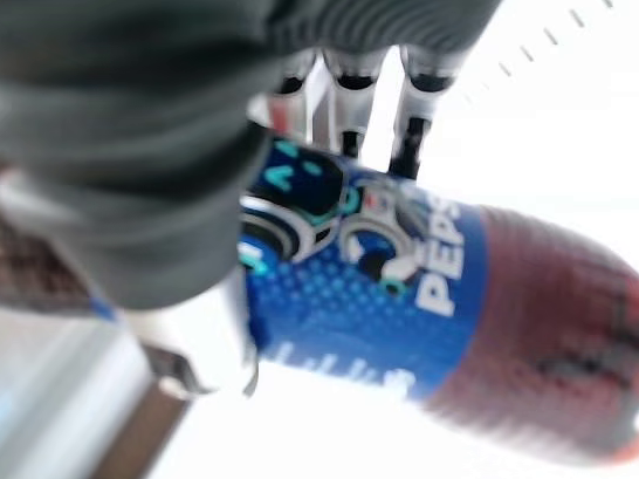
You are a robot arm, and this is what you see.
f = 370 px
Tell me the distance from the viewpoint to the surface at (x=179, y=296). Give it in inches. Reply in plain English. The camera sees the surface at (x=179, y=296) at a depth of 2.8 inches.
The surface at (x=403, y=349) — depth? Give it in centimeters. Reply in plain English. In this image, the depth of the surface at (x=403, y=349) is roughly 11.7 centimeters.
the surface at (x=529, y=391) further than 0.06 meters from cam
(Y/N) Y.
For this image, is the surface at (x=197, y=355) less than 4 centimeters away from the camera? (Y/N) N.
